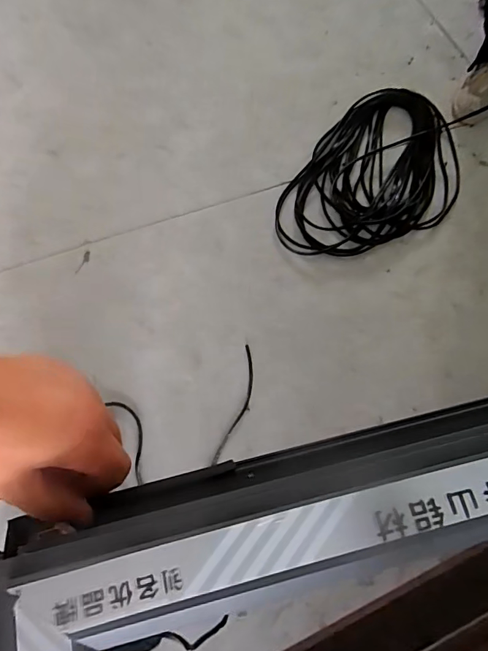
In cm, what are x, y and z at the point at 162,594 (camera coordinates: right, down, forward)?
(-3.8, 12.6, 20.6)

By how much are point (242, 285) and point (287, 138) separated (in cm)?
49.1

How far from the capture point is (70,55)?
4.715 feet

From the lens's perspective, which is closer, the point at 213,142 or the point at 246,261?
the point at 246,261

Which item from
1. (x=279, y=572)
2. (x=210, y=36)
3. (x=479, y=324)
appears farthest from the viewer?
(x=210, y=36)

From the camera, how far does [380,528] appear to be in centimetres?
21.6

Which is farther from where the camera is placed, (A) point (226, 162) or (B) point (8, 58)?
(B) point (8, 58)

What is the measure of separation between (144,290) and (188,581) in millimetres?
1021

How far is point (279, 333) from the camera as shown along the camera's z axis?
1.11m

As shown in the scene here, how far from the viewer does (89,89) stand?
1.37 meters

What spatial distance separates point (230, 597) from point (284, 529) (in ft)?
0.13

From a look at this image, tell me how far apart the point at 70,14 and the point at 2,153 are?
588 millimetres

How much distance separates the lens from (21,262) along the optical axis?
118.8cm

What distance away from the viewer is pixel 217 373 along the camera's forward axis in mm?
1110

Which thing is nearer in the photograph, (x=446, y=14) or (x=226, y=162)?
(x=226, y=162)

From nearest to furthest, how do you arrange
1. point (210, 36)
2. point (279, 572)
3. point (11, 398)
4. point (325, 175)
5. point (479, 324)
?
1. point (279, 572)
2. point (11, 398)
3. point (479, 324)
4. point (325, 175)
5. point (210, 36)

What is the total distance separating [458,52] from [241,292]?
110.8 centimetres

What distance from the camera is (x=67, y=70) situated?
55.86 inches

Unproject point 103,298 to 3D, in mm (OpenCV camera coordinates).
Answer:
(-368, -72, 1161)

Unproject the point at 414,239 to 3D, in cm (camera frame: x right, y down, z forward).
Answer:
(46.0, -23.3, 119.5)

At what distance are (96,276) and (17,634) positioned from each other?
3.492ft

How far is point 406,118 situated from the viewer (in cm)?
128.9

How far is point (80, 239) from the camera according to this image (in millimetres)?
1211
